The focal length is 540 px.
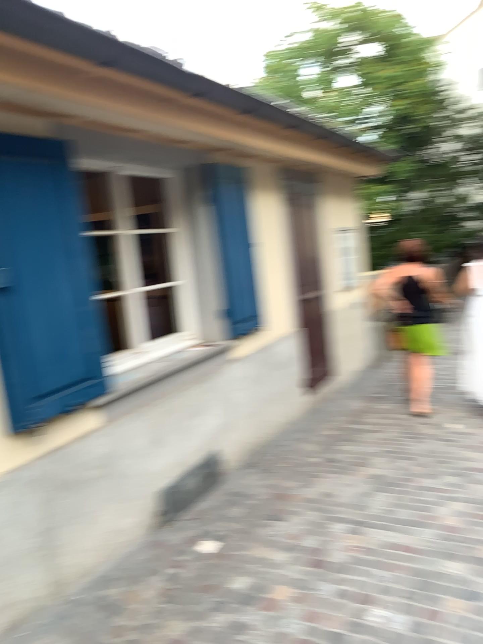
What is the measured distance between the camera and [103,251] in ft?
10.8

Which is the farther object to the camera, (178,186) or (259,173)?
(259,173)

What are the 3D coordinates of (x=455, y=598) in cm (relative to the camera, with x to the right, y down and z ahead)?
(92, 120, 231)

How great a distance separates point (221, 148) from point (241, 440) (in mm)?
2198

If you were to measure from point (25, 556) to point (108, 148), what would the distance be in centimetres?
207

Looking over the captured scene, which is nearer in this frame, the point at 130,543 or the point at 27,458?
the point at 27,458

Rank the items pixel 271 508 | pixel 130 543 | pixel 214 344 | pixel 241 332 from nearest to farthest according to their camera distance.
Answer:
pixel 130 543 < pixel 271 508 < pixel 214 344 < pixel 241 332

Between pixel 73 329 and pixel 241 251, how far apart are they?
74.4 inches

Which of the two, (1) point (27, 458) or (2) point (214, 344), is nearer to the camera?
(1) point (27, 458)

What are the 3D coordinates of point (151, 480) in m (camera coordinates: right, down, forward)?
(-0.53, 0.93, 3.12)

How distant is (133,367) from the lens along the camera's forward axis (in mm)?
3184

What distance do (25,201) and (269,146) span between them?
91.6 inches

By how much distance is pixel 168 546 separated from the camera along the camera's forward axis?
9.56 feet

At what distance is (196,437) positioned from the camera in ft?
11.8

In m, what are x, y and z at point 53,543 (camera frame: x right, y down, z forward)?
(-0.86, 1.01, 2.44)

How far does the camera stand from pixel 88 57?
7.07ft

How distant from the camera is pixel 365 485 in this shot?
3.56m

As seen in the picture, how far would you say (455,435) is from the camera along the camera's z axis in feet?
14.5

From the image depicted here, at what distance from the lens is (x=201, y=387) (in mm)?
3646

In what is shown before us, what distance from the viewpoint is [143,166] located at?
3369mm

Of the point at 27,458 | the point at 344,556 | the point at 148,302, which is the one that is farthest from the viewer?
the point at 148,302

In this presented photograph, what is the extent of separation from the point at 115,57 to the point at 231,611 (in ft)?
8.02

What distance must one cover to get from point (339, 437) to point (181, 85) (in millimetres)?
3064
